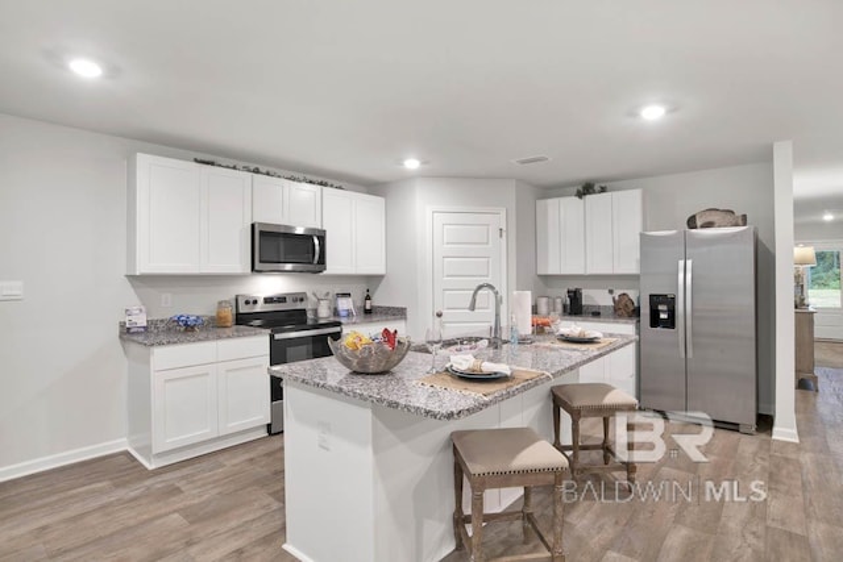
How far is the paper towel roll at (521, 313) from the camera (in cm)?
281.6
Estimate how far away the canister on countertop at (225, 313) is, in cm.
379.5
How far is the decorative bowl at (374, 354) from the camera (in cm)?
196.5
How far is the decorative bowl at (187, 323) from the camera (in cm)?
353.0
